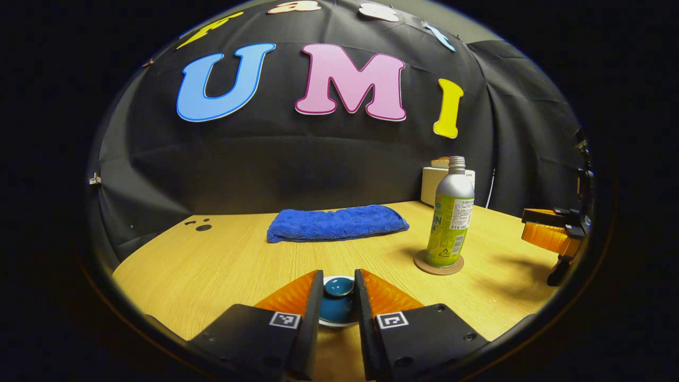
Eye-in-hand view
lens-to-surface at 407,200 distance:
60 centimeters.
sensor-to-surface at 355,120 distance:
45 centimeters.
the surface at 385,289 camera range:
10 centimeters.
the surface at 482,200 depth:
68 centimeters.
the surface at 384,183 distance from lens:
55 centimeters.
